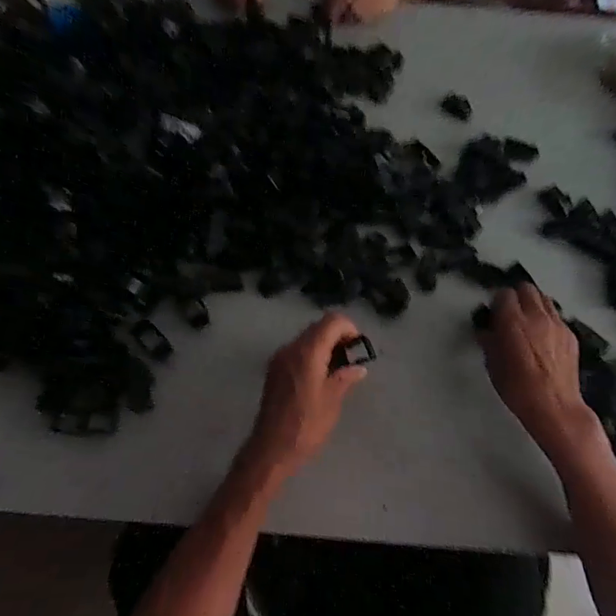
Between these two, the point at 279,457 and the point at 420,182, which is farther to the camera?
the point at 420,182

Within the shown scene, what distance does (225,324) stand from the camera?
412mm

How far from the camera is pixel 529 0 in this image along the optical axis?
4.372 feet

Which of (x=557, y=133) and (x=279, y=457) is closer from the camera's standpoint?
(x=279, y=457)

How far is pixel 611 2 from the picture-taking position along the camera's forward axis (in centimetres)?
123.3

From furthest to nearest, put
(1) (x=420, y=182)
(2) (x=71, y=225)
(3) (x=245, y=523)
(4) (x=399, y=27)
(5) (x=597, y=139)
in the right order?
(4) (x=399, y=27), (5) (x=597, y=139), (1) (x=420, y=182), (2) (x=71, y=225), (3) (x=245, y=523)

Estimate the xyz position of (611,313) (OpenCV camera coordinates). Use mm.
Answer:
(332, 6, 438)

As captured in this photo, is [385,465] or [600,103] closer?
[385,465]

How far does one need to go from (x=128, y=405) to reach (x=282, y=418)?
168mm

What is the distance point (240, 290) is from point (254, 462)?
18.1 cm

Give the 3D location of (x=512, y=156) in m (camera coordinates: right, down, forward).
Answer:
(0.261, -0.194, 0.512)

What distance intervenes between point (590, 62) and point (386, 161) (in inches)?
15.43

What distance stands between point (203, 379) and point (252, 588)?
0.938ft

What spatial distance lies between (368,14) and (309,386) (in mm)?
610

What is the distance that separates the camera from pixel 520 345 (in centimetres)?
33.8

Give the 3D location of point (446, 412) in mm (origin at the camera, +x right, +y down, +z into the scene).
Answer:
(140, 106, 405)

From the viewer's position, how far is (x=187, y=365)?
400 mm

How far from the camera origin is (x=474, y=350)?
405mm

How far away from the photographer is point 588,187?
494 mm

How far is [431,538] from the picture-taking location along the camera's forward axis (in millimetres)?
382

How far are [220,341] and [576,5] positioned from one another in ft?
5.336

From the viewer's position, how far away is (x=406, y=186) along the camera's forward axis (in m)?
0.479

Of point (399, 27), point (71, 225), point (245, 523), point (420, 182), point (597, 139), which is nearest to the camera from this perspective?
point (245, 523)
